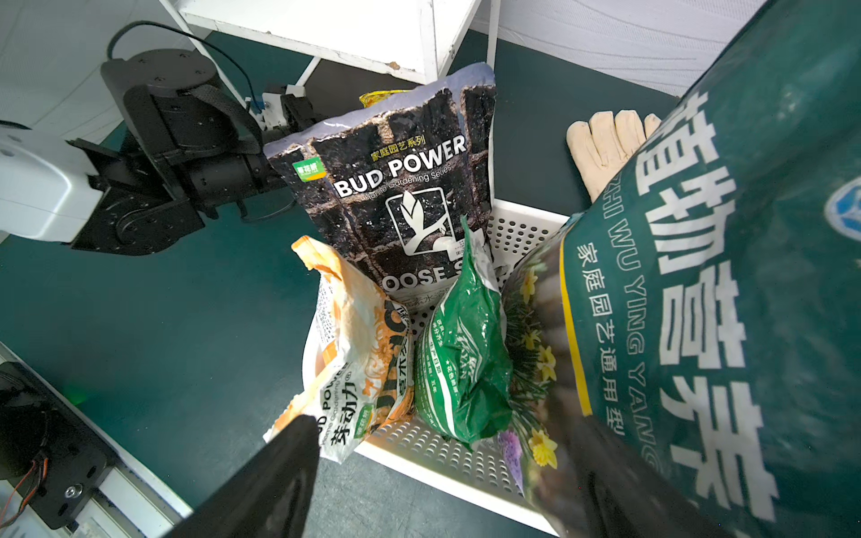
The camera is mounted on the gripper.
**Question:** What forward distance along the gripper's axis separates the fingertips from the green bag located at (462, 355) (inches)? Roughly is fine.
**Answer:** 3

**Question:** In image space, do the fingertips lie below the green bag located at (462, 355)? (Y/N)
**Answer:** Y

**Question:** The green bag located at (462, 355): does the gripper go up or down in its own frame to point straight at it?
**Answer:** down

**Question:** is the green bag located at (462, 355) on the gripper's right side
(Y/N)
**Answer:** Y

